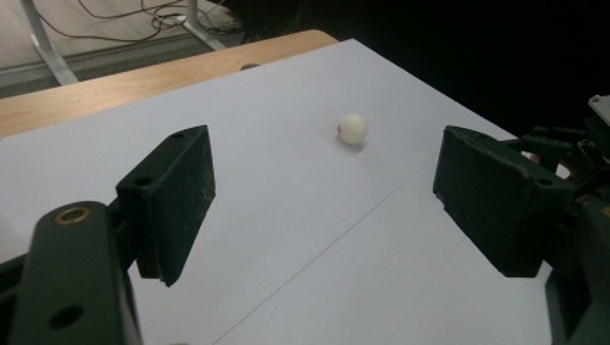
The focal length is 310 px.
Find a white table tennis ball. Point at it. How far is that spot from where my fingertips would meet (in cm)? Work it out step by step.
Where the fingertips would meet: at (318, 158), depth ≈ 10.8 cm
White table tennis ball: at (353, 125), depth ≈ 39.7 cm
Ahead = object depth - fingertip depth = 39.7 - 10.8 = 28.9 cm
Right of the fingertips ≈ 5.7 cm
Down from the fingertips ≈ -5.5 cm
Distance = √(ahead² + right² + down²) = √(28.9² + 5.7² + (-5.5)²) = 30.0 cm
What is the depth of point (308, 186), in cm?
35.7
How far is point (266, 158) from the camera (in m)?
0.373
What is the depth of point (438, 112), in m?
0.532
